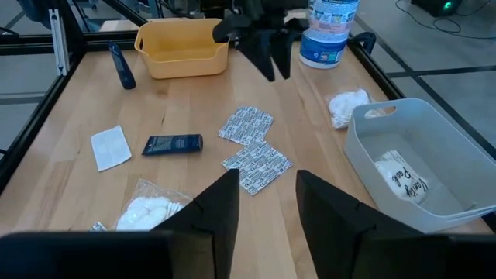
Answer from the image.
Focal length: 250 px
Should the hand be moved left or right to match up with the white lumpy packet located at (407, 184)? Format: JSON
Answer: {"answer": "right"}
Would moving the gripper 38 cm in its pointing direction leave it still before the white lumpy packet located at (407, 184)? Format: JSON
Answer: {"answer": false}
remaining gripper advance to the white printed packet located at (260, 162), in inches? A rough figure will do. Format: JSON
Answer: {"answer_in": 11}
